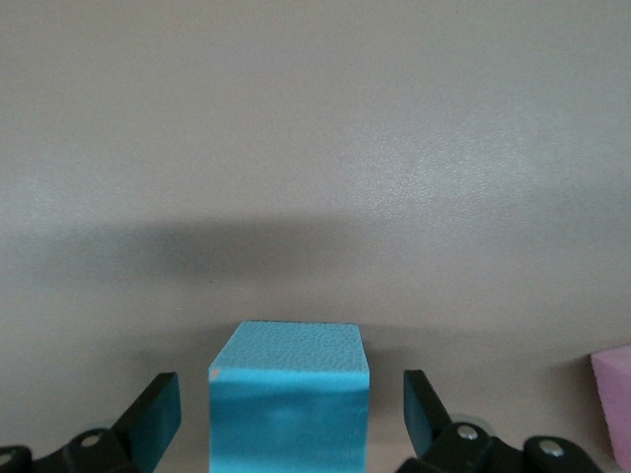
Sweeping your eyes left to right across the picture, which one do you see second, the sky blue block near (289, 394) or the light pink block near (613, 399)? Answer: the light pink block
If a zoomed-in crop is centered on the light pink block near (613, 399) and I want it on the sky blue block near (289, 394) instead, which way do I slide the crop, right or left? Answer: left
